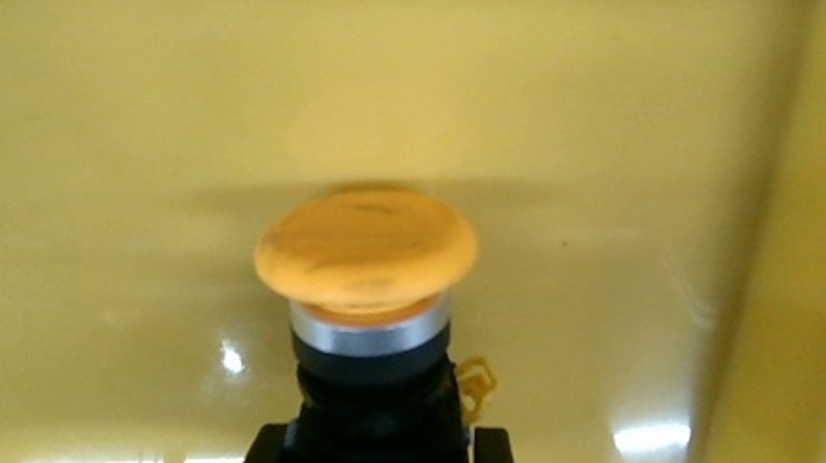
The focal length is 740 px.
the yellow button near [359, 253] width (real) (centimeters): 3.9
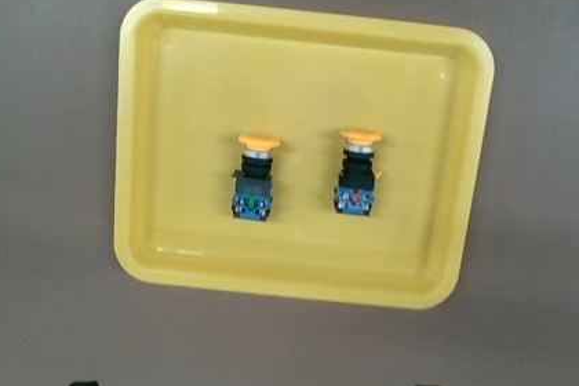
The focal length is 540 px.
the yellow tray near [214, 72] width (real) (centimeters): 32.9
